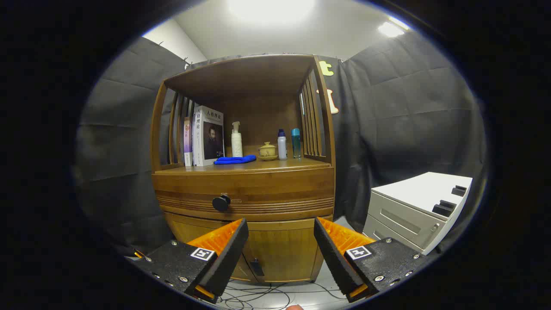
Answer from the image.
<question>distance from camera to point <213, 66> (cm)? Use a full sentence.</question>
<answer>The camera is separated from point <213, 66> by 31.8cm.</answer>
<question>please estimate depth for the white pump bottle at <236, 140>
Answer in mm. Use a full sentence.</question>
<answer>The range from the camera to the white pump bottle at <236, 140> is 586mm.</answer>
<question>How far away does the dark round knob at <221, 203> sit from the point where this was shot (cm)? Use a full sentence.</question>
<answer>From the lens, the dark round knob at <221, 203> is about 28.2cm away.</answer>
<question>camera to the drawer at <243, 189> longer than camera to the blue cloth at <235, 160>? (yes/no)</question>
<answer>no</answer>
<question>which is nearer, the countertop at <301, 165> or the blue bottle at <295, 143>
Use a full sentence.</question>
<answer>Of the countertop at <301, 165> and the blue bottle at <295, 143>, the camera is closer to the countertop.</answer>
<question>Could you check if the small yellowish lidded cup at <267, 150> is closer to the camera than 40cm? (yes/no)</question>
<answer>no</answer>
